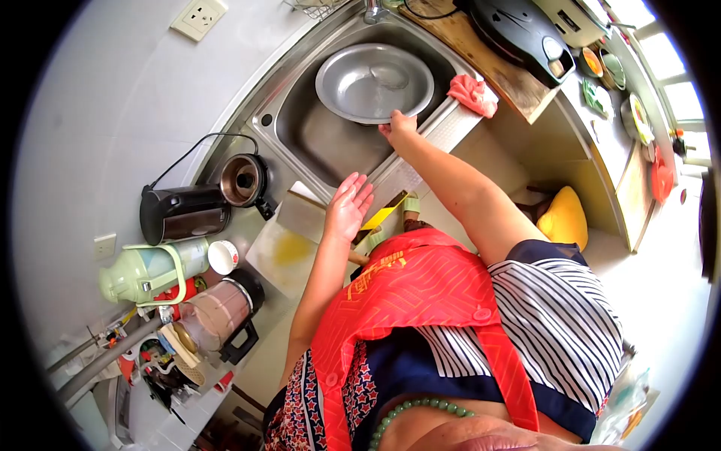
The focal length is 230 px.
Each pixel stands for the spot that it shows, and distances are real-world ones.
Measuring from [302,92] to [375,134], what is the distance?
0.28 metres

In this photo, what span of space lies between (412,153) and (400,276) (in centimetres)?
27.5

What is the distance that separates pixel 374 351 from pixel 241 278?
0.58m

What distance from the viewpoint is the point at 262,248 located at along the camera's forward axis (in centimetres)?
61.9

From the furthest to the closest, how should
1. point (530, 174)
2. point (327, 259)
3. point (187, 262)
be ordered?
1. point (530, 174)
2. point (187, 262)
3. point (327, 259)

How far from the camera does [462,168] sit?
1.119ft

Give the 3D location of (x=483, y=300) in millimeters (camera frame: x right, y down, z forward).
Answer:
(112, 73, 193)

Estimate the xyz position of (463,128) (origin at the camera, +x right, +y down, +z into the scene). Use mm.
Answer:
(257, -254, 532)

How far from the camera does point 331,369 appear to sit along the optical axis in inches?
8.44

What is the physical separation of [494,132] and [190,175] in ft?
5.60

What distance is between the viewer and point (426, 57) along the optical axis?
1.820 ft

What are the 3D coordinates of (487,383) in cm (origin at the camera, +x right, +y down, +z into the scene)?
(9.2, 12.1, 12.7)

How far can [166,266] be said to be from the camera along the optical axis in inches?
17.44

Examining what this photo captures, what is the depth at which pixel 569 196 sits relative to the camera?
0.77 metres

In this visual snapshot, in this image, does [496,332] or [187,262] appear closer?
[496,332]

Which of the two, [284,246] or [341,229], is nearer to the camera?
[341,229]

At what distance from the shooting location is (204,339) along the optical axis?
619mm

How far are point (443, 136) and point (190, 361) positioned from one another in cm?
109.4

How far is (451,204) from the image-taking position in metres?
0.36

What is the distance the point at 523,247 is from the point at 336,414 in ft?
0.82

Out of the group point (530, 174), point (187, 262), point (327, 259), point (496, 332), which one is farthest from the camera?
point (530, 174)

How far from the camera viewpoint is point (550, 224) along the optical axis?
2.605 feet
